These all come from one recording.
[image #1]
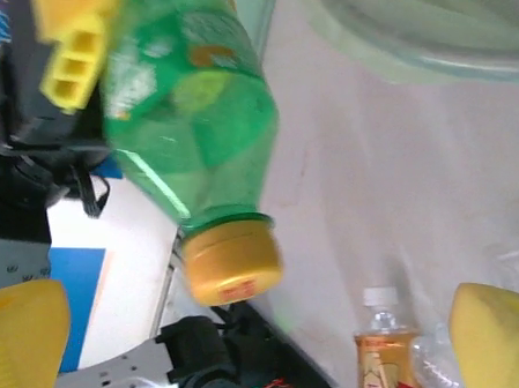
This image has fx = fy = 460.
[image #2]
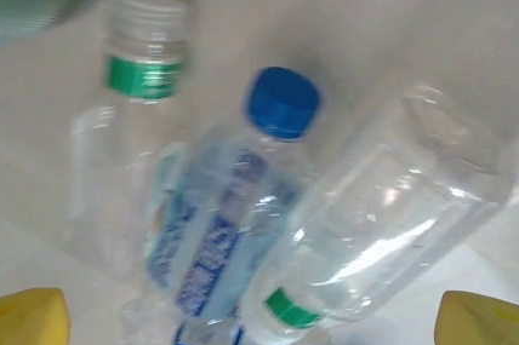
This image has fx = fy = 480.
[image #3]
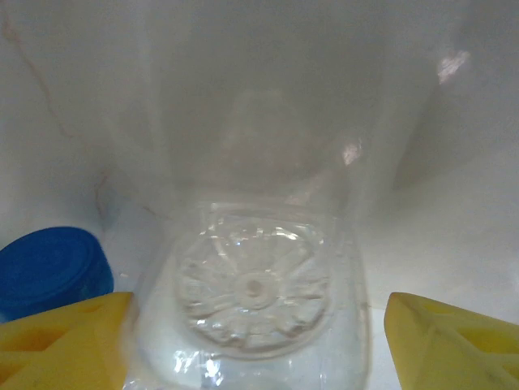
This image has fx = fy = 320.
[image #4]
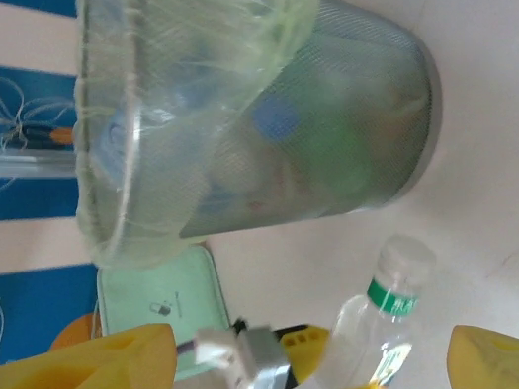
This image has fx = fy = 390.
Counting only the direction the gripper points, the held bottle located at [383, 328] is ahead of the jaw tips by six inches.
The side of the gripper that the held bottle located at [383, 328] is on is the right.
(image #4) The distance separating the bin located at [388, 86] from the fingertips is eleven inches.
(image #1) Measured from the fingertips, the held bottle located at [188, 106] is three inches away.
